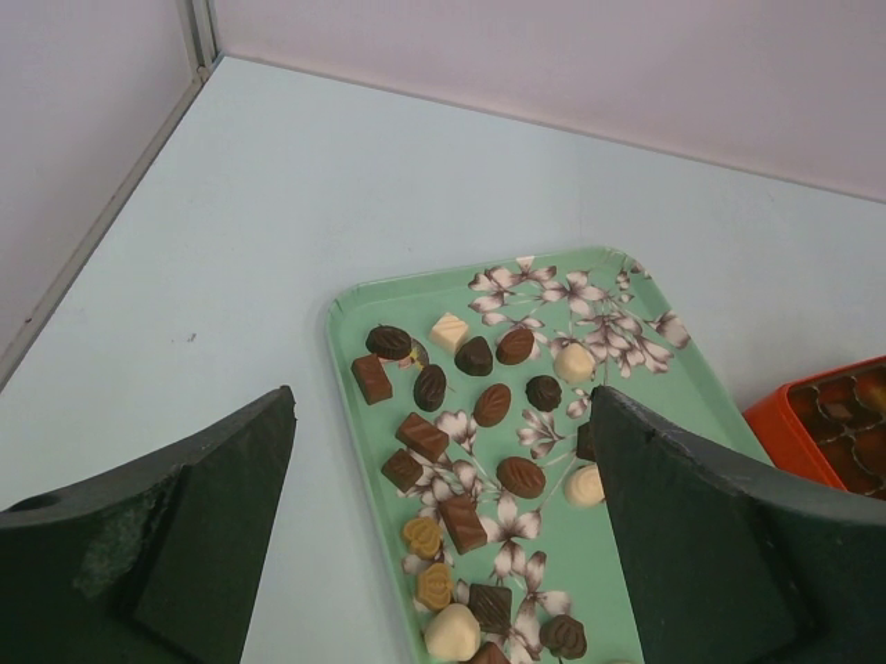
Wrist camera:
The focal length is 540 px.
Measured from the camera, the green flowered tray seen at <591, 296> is 503 millimeters away.
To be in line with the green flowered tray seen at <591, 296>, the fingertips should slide 137 millimeters right.
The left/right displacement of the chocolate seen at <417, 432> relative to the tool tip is 19 millimeters left.
